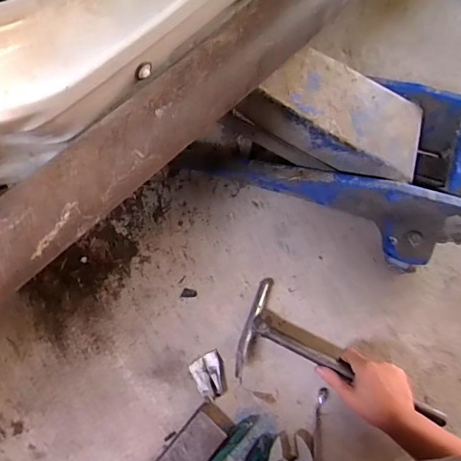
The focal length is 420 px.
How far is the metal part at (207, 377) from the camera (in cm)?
65.9
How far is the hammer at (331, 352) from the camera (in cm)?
64.0
